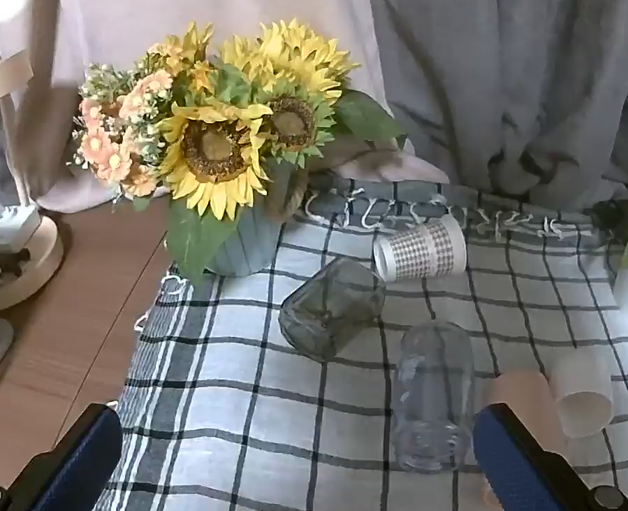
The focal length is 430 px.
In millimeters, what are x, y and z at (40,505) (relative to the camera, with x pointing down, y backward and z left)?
(47, -60, 52)

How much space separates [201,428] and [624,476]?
0.409m

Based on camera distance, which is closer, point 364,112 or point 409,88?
point 364,112

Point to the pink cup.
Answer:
[522,390]

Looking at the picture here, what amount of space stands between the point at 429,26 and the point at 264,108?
277 mm

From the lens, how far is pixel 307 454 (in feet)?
1.076

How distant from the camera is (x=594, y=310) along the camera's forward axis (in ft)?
1.527

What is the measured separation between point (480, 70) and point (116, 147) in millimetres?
395

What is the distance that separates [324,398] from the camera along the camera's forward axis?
0.372 meters

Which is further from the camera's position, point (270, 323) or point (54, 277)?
point (54, 277)

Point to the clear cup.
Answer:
(434,397)

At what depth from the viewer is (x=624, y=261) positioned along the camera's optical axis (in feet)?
1.301

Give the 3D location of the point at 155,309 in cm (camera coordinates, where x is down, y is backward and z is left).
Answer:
(5.8, -45.0, 17.5)

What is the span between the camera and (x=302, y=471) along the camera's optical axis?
1.038ft

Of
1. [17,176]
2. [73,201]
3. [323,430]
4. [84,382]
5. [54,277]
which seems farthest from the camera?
[73,201]

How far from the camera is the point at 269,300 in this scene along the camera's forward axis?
0.465 meters

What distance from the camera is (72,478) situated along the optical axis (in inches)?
2.85

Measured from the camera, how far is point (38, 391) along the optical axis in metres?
0.360

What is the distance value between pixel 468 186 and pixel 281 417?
0.416 meters
